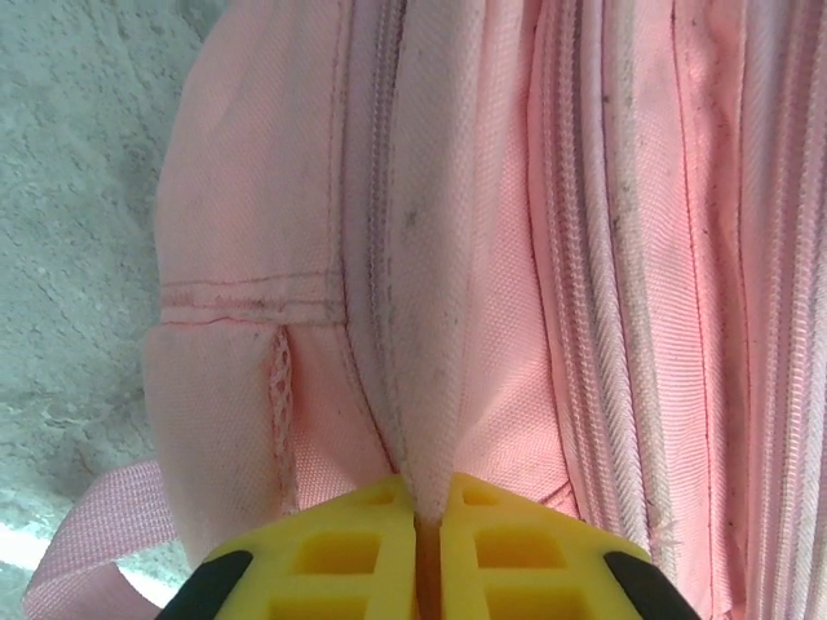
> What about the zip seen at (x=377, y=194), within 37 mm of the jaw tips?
nope
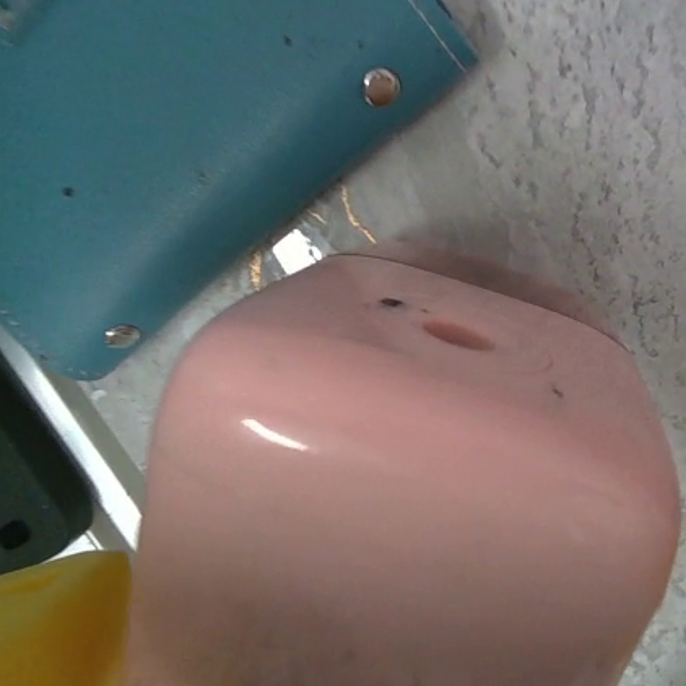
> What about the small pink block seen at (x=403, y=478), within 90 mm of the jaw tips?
yep
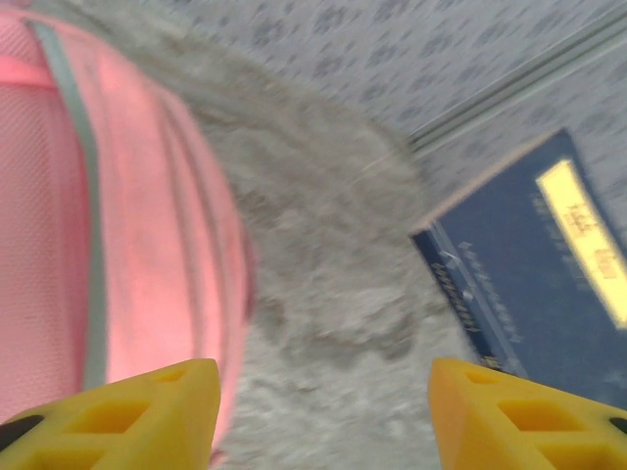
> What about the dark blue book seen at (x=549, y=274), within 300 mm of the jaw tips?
yep
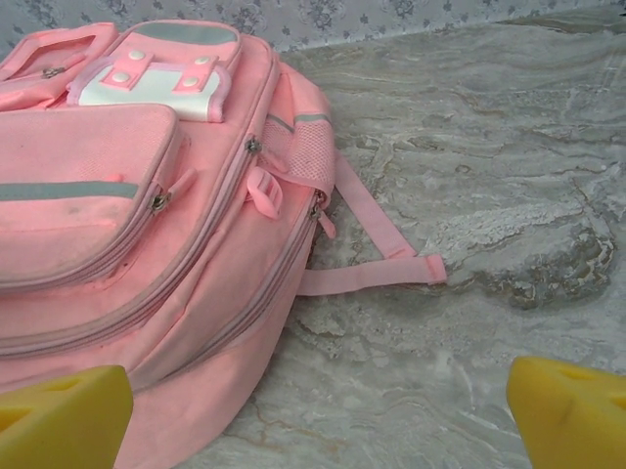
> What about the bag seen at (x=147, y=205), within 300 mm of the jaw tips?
yep
